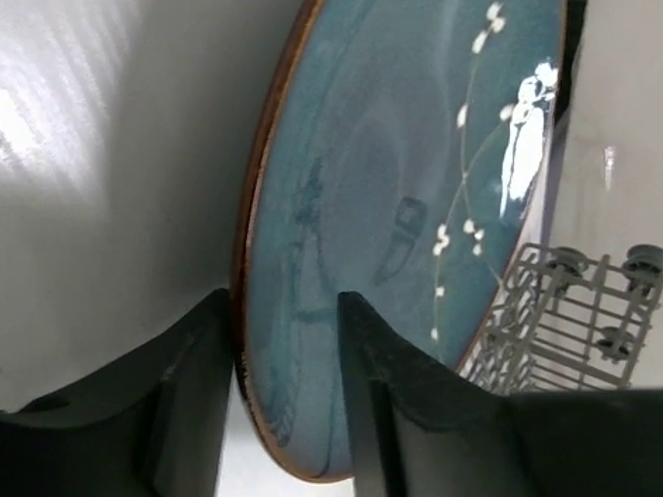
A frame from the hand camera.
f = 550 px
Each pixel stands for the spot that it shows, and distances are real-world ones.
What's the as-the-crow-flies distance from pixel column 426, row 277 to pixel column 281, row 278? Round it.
0.12 meters.
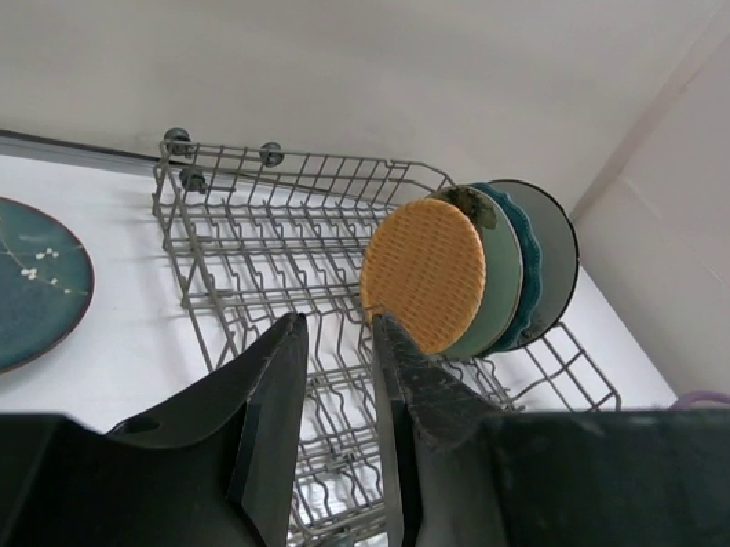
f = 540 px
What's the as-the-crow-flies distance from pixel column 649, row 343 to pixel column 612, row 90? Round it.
0.43 meters.
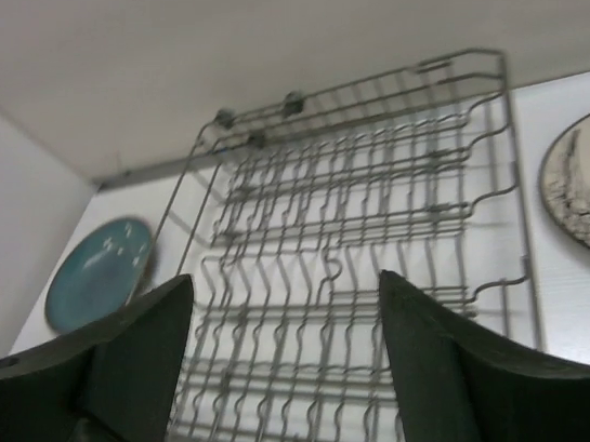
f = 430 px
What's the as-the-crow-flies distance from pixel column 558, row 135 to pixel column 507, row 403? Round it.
0.52 meters.
